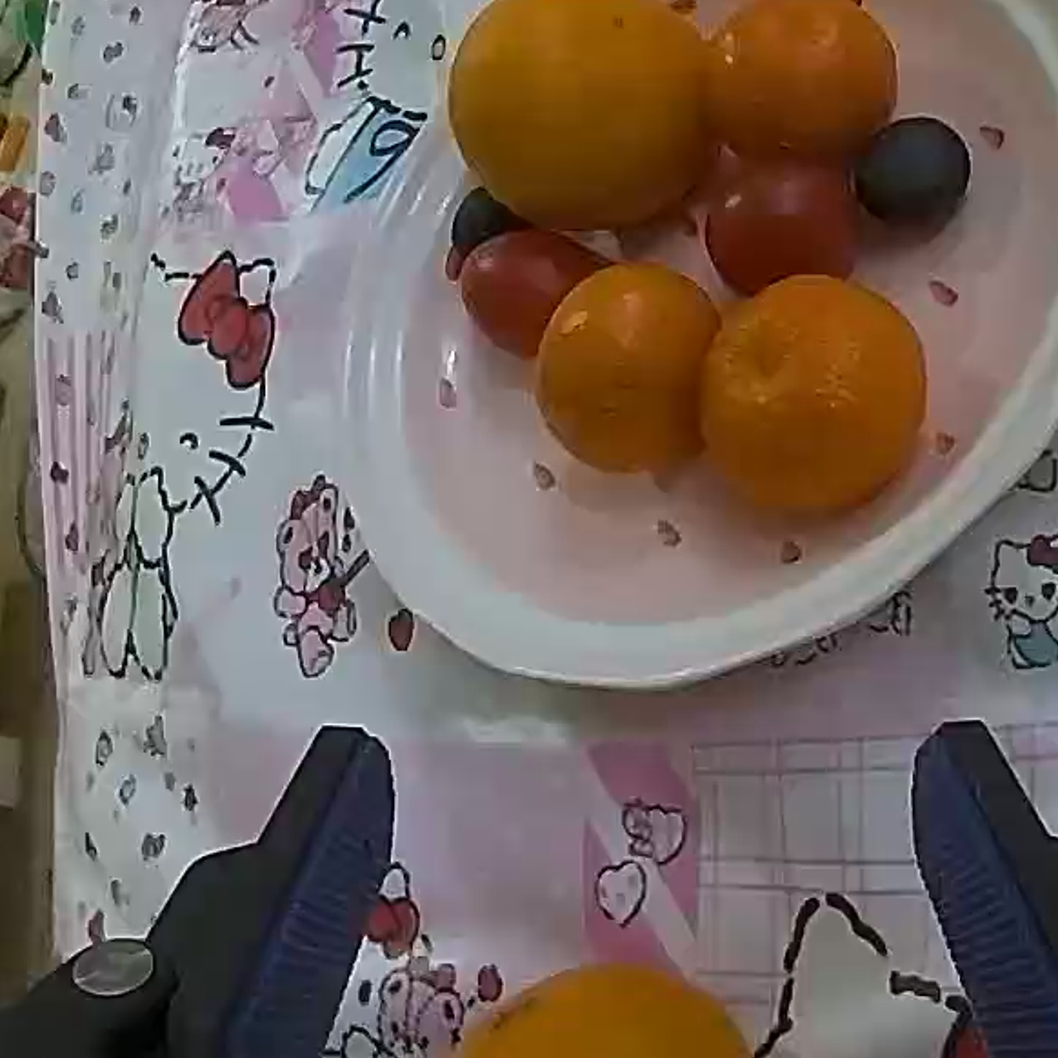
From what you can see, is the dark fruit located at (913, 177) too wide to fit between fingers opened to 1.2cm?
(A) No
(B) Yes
B
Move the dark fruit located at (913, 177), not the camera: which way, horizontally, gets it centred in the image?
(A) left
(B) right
A
